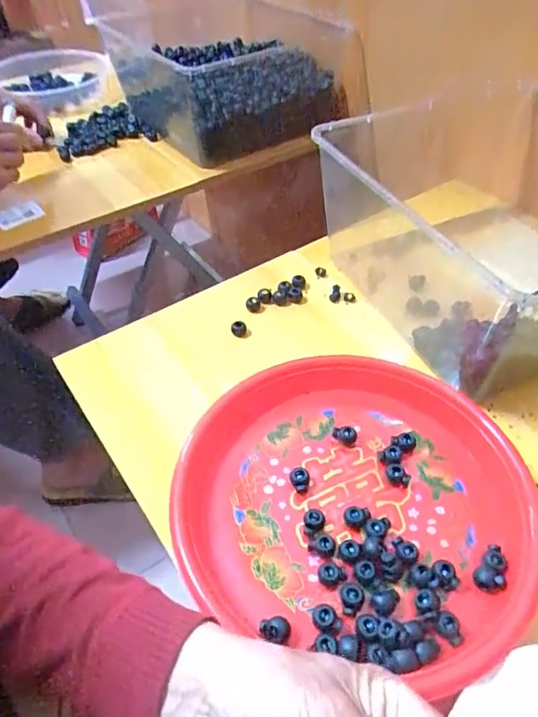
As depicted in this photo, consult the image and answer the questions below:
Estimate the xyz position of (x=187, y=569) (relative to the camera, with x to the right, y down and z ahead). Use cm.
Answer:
(-5.4, 14.0, 33.3)

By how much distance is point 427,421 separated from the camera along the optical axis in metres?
0.42

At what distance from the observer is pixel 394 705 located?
21.9 cm

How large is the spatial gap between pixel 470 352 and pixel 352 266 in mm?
210

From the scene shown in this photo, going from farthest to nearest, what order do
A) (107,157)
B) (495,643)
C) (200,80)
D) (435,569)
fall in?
1. (107,157)
2. (200,80)
3. (435,569)
4. (495,643)

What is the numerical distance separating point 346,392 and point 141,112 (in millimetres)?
666

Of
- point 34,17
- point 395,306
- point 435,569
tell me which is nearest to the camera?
point 435,569

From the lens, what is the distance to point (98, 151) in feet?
2.58

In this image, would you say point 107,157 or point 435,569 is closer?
point 435,569

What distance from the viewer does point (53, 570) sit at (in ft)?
0.94

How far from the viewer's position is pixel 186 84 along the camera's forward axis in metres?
0.70

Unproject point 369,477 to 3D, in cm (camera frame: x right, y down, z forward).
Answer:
(7.8, 9.3, 38.9)

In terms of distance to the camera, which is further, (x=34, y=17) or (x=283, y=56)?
(x=34, y=17)

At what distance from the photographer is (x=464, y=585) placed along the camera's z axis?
1.091ft

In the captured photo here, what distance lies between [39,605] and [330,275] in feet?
1.39

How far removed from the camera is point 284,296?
537 mm

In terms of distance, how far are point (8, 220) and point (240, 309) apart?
14.53 inches

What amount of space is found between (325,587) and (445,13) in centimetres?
85.3

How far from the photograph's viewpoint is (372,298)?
1.783 feet

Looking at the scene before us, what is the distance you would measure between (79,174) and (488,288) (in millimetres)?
563

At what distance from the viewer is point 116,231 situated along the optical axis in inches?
49.97

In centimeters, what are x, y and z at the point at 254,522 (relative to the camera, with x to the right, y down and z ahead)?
(-1.1, 12.0, 36.4)

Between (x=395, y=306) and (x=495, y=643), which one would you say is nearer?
(x=495, y=643)
